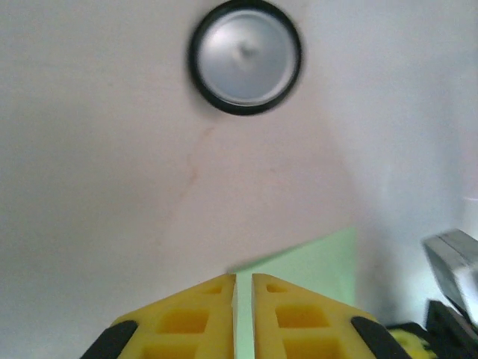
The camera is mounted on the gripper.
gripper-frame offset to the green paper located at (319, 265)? Right: 4.6 cm, down: 5.2 cm, forward: 6.9 cm
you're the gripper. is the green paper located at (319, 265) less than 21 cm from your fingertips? Yes
